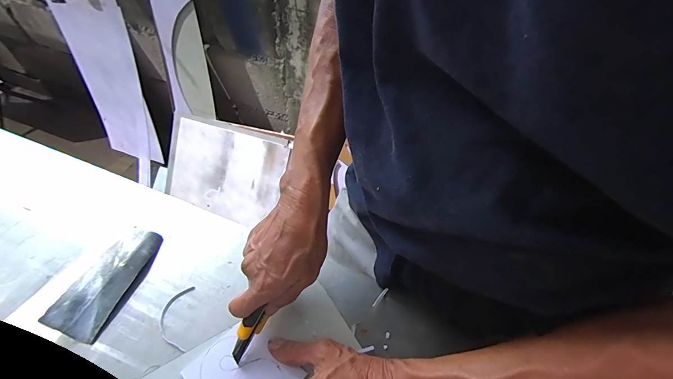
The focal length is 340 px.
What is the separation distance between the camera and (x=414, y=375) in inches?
11.28

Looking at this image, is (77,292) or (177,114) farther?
(177,114)

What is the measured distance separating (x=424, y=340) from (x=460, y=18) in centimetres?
32.2

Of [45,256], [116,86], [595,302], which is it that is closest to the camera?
[595,302]

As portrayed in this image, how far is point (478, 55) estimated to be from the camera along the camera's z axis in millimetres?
189

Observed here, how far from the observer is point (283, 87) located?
114.4 cm

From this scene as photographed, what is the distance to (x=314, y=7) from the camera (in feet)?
2.951

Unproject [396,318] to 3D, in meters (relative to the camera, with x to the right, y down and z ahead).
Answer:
(0.068, 0.146, 0.386)

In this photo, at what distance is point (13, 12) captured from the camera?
141.6 centimetres

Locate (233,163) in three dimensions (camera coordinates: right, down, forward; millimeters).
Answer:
(-375, -93, 1241)

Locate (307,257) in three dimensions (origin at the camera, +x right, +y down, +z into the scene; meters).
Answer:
(-0.027, 0.063, 0.318)

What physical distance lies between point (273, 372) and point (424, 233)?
0.216 metres

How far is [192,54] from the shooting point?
112.3 centimetres

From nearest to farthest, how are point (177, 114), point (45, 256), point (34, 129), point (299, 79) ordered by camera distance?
point (45, 256)
point (299, 79)
point (177, 114)
point (34, 129)

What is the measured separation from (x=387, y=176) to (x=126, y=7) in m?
1.292

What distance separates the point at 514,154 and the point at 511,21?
7.8 centimetres

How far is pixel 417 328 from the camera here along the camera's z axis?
1.256 feet

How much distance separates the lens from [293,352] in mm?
332

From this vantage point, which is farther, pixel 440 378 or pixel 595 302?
pixel 440 378

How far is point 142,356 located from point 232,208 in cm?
93.7

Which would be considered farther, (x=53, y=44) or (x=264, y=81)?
(x=53, y=44)

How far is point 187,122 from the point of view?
1.253 meters

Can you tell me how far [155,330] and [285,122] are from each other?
98.0cm
